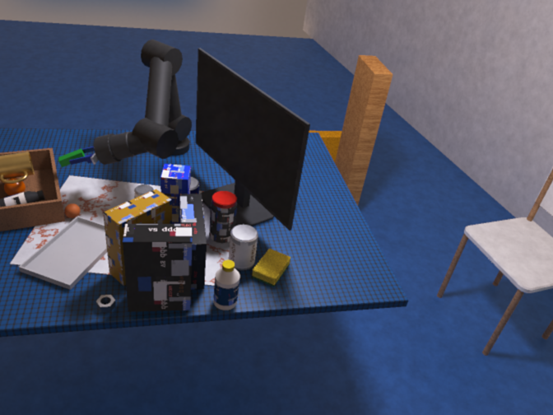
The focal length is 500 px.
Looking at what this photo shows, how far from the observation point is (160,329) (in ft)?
7.46

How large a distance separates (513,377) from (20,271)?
210.4 centimetres

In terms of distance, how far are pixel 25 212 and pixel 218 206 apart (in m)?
0.54

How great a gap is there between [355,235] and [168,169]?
615 millimetres

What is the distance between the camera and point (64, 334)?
2191 mm

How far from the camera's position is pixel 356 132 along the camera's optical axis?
281.4 cm

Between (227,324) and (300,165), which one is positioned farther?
(227,324)

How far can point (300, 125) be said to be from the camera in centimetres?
123.2

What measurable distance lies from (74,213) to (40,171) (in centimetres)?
29.3

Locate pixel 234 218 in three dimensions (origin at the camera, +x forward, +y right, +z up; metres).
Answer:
(1.441, -0.119, -0.032)

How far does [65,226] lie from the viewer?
142.5 cm

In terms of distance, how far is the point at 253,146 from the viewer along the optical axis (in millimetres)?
1432

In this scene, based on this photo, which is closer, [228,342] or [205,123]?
[205,123]

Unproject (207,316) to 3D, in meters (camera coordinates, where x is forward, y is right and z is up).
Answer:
(1.258, -0.172, -0.273)

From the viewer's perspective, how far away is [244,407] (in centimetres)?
201.5

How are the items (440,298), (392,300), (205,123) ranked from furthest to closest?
(440,298) → (205,123) → (392,300)

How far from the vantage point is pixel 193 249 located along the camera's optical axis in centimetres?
122.9
